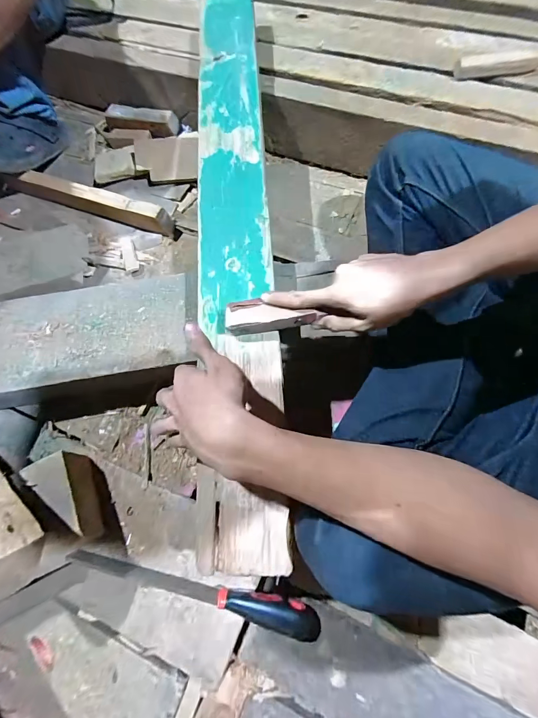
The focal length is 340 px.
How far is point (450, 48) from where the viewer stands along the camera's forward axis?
0.548 meters

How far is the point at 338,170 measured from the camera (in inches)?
25.09

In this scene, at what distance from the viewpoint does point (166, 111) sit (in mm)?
654

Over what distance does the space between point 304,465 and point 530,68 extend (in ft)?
2.503

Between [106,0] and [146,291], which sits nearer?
[146,291]

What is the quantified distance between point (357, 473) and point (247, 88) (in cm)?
58.2

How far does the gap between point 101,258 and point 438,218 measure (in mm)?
580

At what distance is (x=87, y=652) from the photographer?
1.576ft

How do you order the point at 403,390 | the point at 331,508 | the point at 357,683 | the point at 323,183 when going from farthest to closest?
the point at 323,183
the point at 357,683
the point at 403,390
the point at 331,508

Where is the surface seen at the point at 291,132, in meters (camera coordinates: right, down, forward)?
(0.047, -0.463, 0.612)

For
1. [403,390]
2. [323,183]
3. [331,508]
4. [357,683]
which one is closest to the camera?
[331,508]

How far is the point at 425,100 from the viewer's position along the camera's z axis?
0.519 metres

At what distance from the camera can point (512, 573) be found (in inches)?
9.75

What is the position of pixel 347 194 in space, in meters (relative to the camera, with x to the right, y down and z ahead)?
(0.160, -0.338, 0.624)

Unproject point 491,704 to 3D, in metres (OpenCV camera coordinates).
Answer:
(0.246, 0.366, 0.418)

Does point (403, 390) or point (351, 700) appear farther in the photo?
point (351, 700)

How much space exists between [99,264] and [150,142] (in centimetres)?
28.1

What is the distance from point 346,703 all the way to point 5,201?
3.256 feet

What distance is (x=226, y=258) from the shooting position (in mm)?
434

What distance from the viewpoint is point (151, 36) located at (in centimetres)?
66.6

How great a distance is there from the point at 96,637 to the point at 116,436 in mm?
231

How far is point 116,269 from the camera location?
24.57 inches

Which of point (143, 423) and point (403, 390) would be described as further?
point (143, 423)
